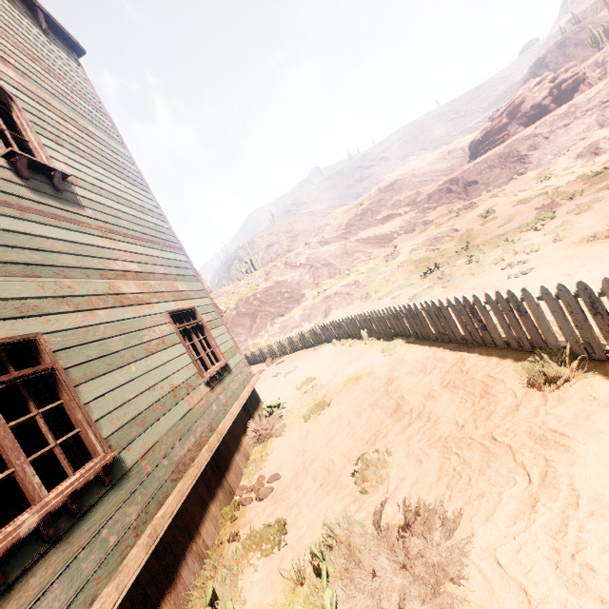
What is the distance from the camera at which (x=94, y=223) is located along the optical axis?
5.10m

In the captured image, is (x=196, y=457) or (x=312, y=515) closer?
(x=312, y=515)

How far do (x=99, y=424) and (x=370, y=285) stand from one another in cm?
1918

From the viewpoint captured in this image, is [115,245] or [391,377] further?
[391,377]

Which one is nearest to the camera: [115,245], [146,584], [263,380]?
[146,584]

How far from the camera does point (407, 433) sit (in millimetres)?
4215

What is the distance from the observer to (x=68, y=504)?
2586 millimetres

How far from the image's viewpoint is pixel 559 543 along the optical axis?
2.10m

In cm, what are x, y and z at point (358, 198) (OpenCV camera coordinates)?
(1258, -2483, 7125)

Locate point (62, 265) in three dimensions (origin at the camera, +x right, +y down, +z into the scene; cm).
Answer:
(-313, -51, 394)

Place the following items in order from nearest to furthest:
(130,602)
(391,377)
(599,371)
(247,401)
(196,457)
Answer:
(130,602) → (599,371) → (196,457) → (391,377) → (247,401)

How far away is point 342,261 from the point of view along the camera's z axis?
1245 inches

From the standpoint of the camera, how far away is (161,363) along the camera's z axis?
4824 millimetres

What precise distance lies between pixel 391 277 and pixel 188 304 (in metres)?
16.0

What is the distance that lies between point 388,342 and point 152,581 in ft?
23.6

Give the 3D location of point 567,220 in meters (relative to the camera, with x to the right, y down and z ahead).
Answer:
(9.72, -3.11, 11.25)

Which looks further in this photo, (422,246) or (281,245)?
(281,245)

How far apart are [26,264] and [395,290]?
15.9m

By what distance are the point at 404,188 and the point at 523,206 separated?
31.0 meters

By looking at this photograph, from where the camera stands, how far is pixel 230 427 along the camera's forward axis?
611 cm

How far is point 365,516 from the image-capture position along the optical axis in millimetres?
3225

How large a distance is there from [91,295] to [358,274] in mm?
20836

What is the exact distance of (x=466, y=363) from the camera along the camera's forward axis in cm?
519
